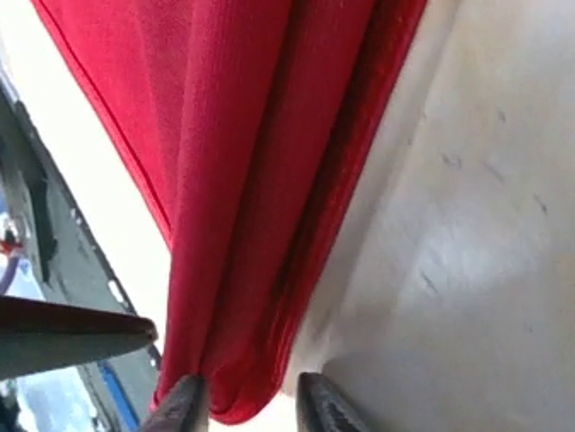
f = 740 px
Please compute the straight-line distance between point [193, 354] and point [430, 221]. Answer in centimetres. Roughly is fine.
6 centimetres

What's the depth of point [430, 221] in this frame? Answer in centimetres. Roughly is fine.
10 centimetres

Between point [139, 185] and point [87, 156], how far is it? Answer in centimetres. Roughly is fine.
7 centimetres

For the log: distance between point [278, 426] and point [528, 226]? Answer in centimetres. Roughly is fine.
10 centimetres

Who is nearer to the camera, point [193, 354] or point [278, 426]?
Point [193, 354]

